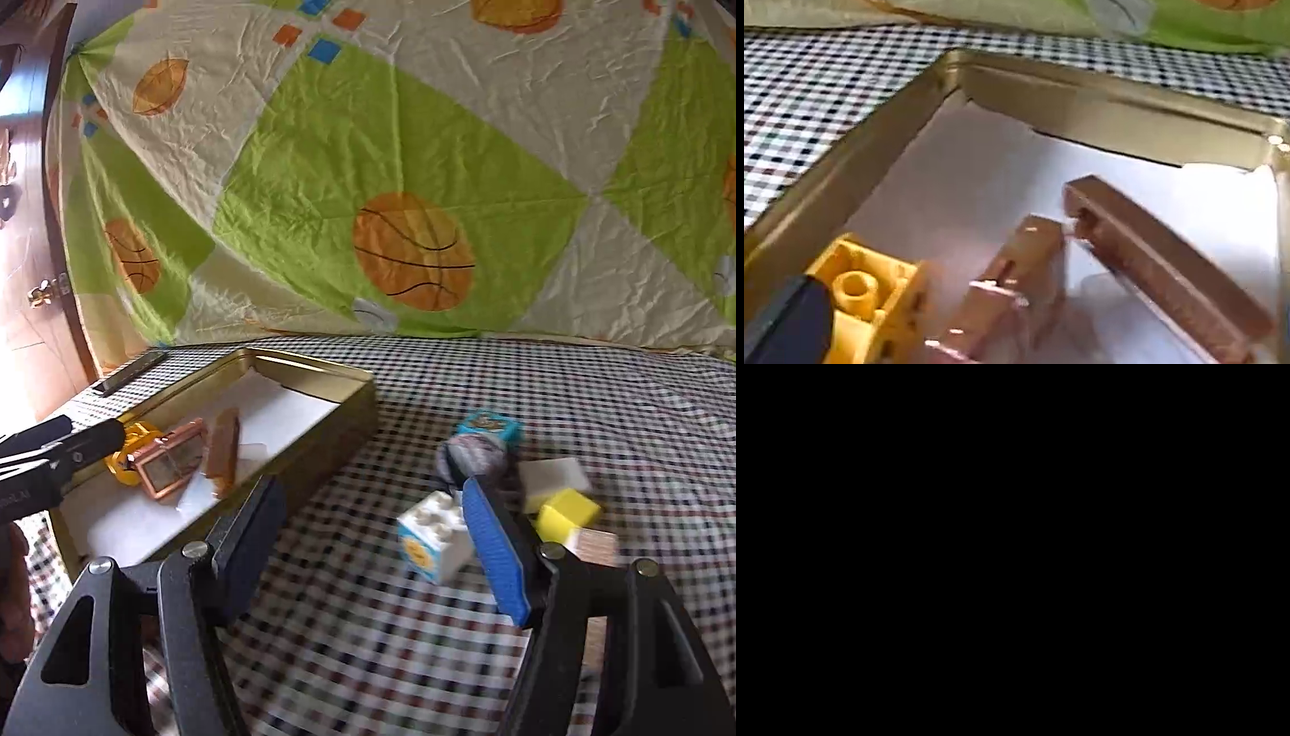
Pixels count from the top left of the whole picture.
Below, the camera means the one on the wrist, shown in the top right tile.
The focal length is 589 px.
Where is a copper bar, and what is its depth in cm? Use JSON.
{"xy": [1164, 276], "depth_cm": 19.1}
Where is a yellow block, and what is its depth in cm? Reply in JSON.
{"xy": [866, 324], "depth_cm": 15.9}
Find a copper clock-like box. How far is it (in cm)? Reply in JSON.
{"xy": [996, 348], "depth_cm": 16.7}
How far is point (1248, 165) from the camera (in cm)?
31.8
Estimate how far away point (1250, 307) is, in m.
0.176
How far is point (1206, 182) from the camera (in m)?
0.320
